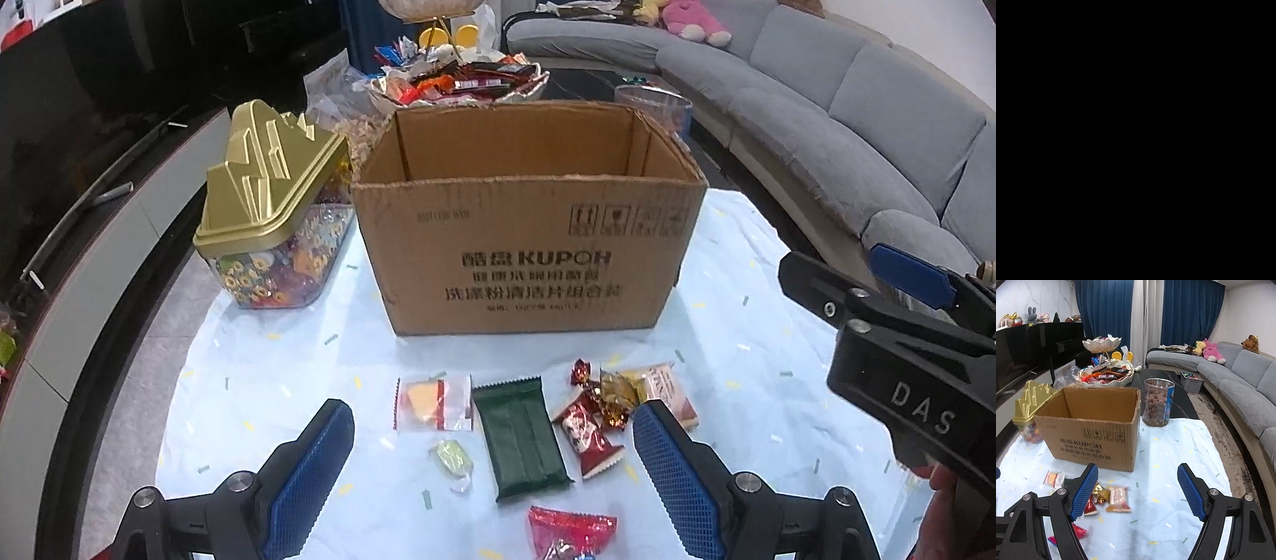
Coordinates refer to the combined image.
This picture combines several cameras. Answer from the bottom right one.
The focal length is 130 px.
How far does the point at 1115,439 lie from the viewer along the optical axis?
23.3 centimetres

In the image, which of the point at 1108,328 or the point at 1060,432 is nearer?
the point at 1060,432

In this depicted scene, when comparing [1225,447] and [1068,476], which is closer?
[1068,476]

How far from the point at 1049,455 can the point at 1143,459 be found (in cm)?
27.7

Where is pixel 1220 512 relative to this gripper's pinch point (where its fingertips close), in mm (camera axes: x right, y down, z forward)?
(45, 6, -78)

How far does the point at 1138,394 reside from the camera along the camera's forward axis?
12.02 inches

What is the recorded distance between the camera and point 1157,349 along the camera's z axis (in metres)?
1.982

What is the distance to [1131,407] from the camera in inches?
14.04

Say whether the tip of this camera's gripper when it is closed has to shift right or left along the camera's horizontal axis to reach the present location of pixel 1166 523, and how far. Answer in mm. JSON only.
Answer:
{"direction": "right", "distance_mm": 56}

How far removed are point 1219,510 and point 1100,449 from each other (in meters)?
0.239

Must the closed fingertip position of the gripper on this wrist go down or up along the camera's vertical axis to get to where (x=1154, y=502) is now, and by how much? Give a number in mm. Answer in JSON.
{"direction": "down", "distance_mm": 128}

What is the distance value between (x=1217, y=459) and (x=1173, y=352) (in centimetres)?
194.0

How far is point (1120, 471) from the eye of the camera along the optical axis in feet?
0.993

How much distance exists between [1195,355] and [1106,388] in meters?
2.216

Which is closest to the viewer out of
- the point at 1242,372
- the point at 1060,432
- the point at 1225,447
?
the point at 1060,432

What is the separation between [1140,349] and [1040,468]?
2522mm

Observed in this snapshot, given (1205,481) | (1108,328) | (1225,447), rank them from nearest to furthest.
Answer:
1. (1205,481)
2. (1225,447)
3. (1108,328)

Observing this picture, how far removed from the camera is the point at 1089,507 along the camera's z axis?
0.687 feet

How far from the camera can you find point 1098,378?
51.8 cm

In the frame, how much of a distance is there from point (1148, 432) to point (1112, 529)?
0.984ft

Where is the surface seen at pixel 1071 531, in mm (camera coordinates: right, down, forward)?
(-32, 55, 42)

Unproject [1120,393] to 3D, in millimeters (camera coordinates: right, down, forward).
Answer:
(-41, -69, 337)

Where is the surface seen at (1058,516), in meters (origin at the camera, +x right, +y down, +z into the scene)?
(-0.043, 0.052, 0.049)

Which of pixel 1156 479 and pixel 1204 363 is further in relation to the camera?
pixel 1204 363

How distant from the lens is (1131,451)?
252mm

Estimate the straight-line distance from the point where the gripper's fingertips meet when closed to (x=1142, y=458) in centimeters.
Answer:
21.8

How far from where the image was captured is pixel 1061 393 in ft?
1.131
